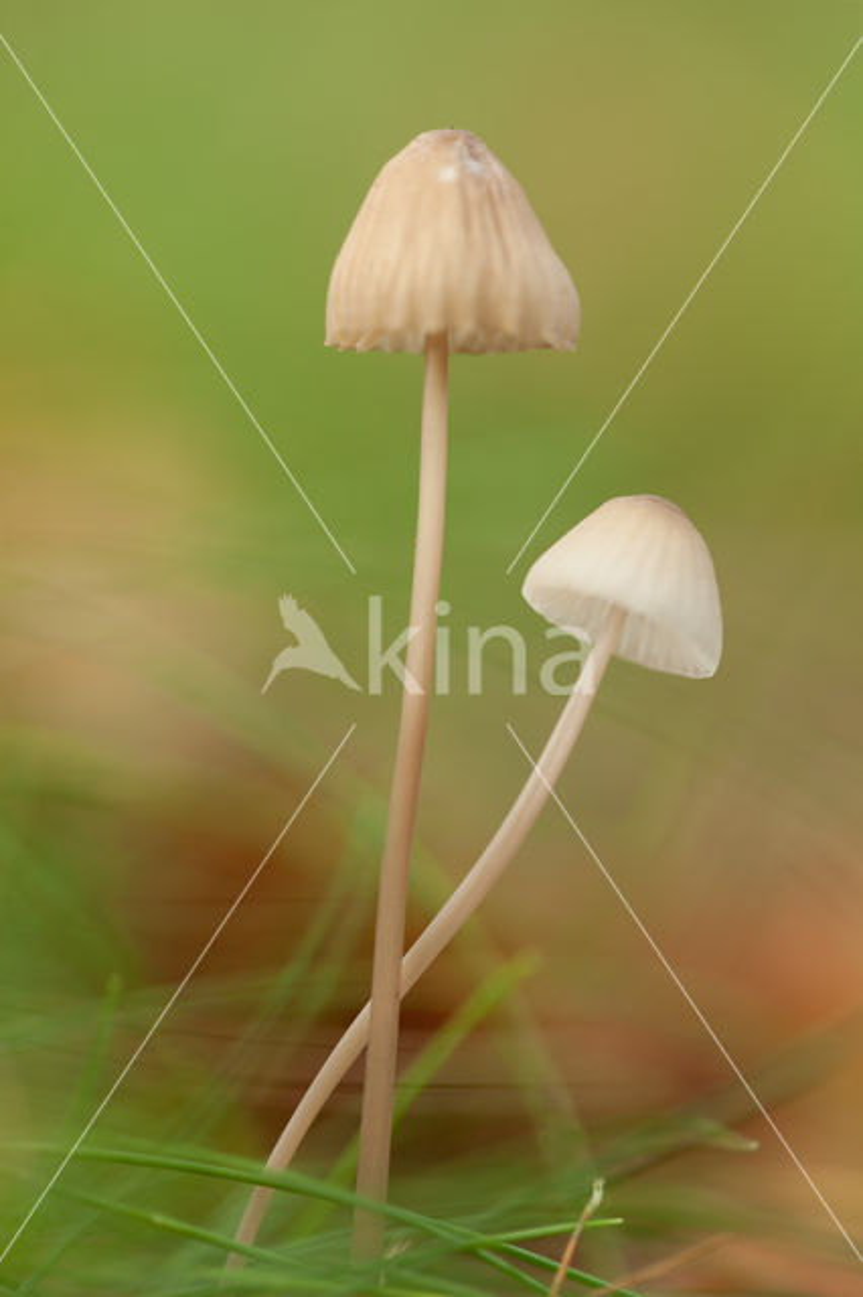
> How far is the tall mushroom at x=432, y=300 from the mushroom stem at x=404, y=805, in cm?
3.2 centimeters.
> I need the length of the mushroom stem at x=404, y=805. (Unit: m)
0.058 meters.
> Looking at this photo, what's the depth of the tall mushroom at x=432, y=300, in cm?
13.3 centimeters.
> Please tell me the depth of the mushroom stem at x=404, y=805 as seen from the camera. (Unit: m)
0.141 meters.
